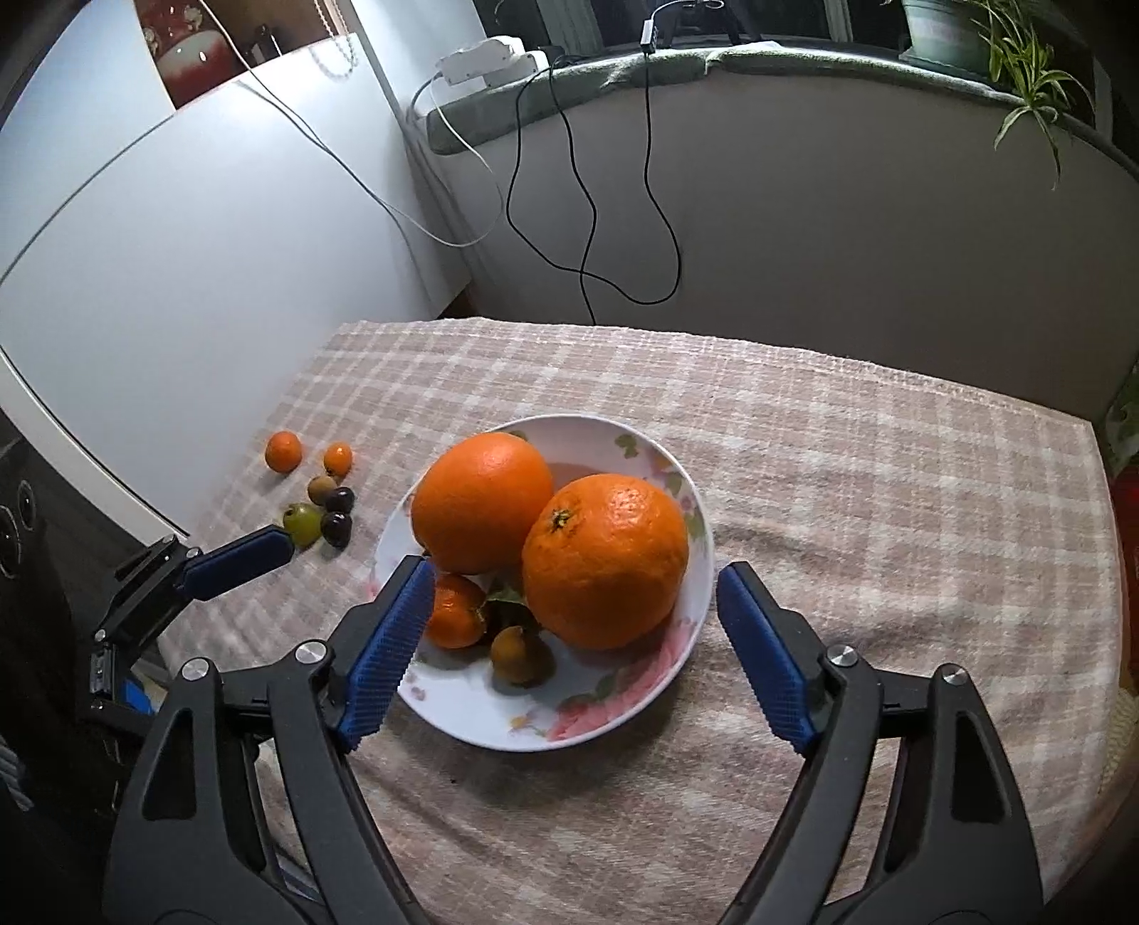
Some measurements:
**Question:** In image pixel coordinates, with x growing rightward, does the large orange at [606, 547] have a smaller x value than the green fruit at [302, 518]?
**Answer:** No.

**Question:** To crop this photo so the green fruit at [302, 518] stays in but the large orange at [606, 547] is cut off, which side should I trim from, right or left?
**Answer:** Right.

